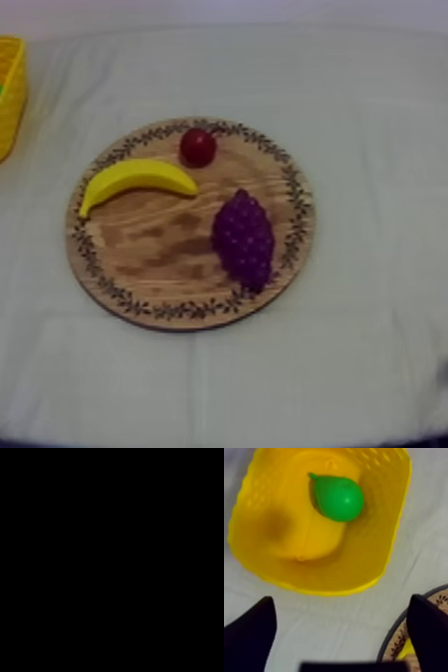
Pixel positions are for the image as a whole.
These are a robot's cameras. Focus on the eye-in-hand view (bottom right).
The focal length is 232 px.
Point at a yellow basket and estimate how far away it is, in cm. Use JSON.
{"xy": [371, 549], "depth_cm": 31.1}
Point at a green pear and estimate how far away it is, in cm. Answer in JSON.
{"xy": [338, 497], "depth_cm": 30.4}
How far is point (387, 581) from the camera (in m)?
0.398
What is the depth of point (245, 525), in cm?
26.0
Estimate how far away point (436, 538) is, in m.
0.412
